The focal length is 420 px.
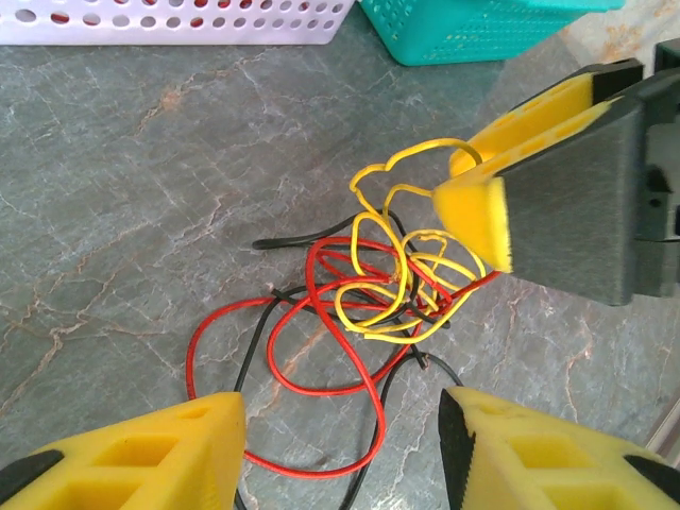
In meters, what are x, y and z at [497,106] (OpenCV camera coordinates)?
(0.166, -0.152, 0.423)

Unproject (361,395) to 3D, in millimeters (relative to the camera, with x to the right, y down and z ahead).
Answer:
(15, 79, 235)

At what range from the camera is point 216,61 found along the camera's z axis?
0.930ft

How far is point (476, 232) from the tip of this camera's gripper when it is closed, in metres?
0.078

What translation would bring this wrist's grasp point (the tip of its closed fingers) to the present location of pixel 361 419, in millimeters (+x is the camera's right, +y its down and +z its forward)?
(14, 55, 136)

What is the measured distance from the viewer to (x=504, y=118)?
183 millimetres

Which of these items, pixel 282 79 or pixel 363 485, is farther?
pixel 282 79

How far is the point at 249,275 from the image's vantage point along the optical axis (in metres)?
0.234

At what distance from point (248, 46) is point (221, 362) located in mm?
226

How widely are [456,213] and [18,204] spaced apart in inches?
7.85

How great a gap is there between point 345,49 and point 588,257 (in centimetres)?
29.4

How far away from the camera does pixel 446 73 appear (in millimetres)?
405

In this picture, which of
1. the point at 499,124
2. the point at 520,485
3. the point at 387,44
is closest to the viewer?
the point at 520,485

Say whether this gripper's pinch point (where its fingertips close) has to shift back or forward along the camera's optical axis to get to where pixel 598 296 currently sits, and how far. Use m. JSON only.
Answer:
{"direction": "forward", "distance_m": 0.034}

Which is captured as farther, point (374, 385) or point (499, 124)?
point (374, 385)

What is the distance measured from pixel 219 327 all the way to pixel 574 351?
276mm

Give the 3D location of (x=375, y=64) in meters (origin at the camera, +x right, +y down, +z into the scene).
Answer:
(0.035, -0.166, 0.360)

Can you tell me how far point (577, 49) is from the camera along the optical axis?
2.009 ft

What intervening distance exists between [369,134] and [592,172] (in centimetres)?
22.6

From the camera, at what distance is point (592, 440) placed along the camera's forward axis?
6.7cm

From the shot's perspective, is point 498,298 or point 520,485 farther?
point 498,298

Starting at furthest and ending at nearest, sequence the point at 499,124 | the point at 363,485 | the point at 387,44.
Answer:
the point at 387,44 > the point at 363,485 > the point at 499,124

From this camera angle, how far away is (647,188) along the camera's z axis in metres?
0.115

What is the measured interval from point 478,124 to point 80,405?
0.378m

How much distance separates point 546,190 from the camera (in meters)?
0.120

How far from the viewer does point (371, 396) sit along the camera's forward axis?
0.730 feet

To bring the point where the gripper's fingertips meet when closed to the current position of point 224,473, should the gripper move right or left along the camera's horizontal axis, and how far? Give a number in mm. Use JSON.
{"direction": "left", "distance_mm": 23}
